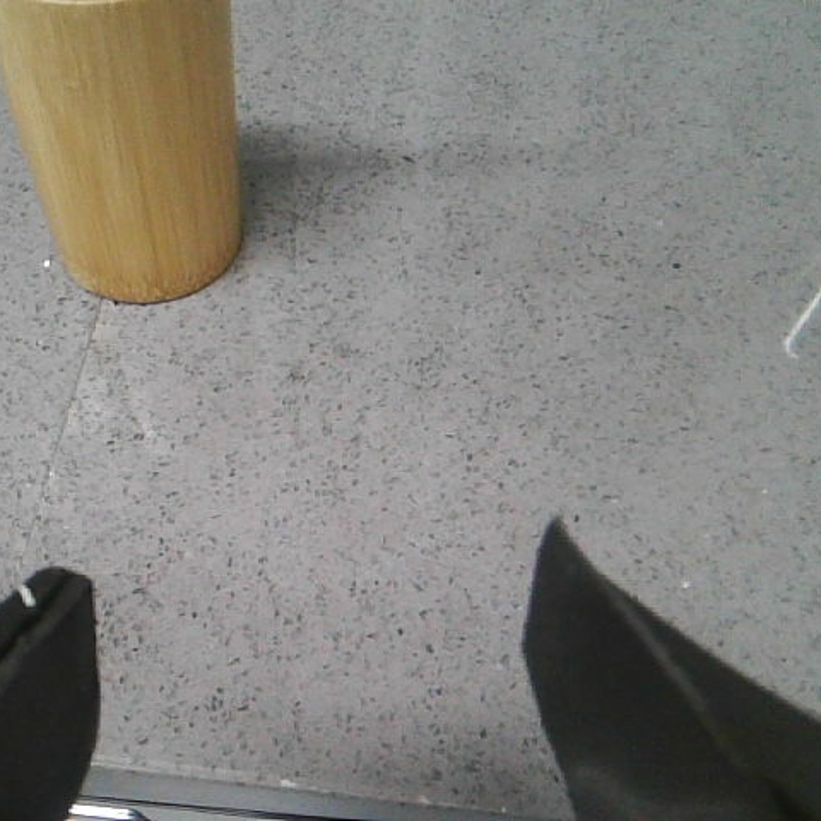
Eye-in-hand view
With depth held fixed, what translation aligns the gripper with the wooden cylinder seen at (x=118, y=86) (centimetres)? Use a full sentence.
The gripper is lined up with the wooden cylinder seen at (x=118, y=86) once it moves 5.7 centimeters left and 6.7 centimeters up.

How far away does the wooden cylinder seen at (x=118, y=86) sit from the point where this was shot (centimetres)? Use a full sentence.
The z-distance from the camera to the wooden cylinder seen at (x=118, y=86) is 26.1 centimeters.

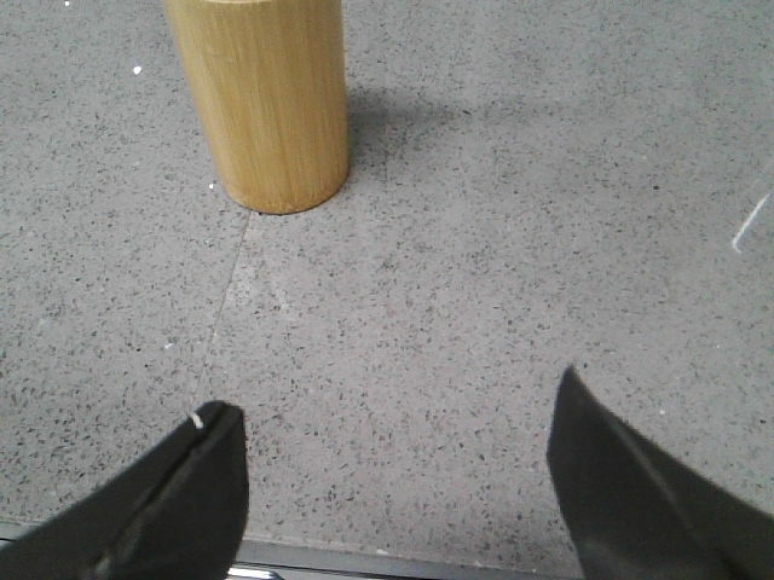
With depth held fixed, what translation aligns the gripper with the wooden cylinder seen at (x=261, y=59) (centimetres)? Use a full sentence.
The gripper is lined up with the wooden cylinder seen at (x=261, y=59) once it moves 5.7 centimeters left and 6.8 centimeters up.

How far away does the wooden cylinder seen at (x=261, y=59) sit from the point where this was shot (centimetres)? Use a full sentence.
The z-distance from the camera to the wooden cylinder seen at (x=261, y=59) is 26.1 centimeters.

